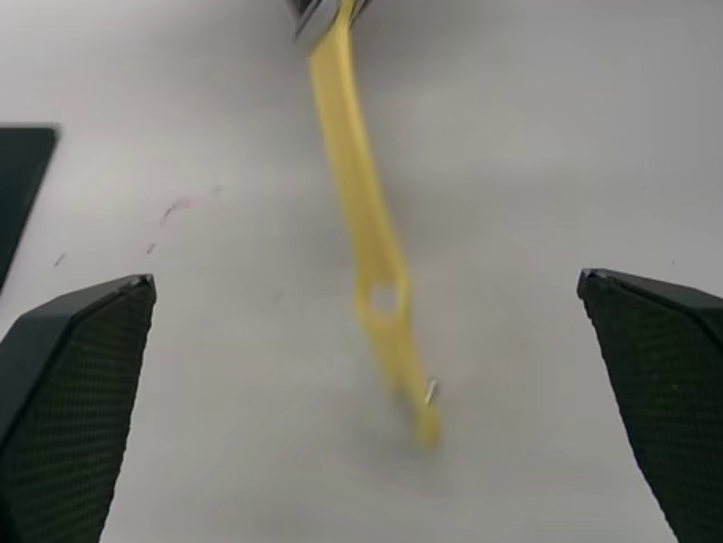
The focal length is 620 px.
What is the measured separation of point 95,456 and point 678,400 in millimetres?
74

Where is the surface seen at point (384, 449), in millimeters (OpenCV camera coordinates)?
(5, 43, 155)

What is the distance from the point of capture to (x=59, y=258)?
0.203 meters

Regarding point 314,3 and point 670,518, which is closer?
point 670,518

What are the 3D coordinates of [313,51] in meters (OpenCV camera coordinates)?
(-0.012, -0.052, 0.142)

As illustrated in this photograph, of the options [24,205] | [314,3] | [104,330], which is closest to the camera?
[104,330]

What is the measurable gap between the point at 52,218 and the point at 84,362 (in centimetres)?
16.1

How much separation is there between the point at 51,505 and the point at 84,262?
15.1 cm

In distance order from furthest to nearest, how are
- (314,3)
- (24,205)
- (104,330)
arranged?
(24,205) > (314,3) > (104,330)

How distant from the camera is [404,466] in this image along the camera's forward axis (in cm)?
15.2

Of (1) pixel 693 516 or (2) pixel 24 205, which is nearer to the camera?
(1) pixel 693 516

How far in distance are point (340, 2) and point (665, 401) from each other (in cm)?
9.7

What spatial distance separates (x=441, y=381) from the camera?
0.158 m

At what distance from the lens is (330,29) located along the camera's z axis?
134 mm

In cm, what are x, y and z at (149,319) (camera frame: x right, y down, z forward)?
(-3.4, 0.8, 9.7)

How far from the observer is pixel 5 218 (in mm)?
210

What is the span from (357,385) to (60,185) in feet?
0.443

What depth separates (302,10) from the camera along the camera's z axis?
14.2 cm

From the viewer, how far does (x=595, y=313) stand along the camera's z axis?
10.1 cm

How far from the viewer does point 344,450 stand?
0.509 ft

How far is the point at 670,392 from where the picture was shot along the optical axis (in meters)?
0.083

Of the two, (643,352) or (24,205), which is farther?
(24,205)
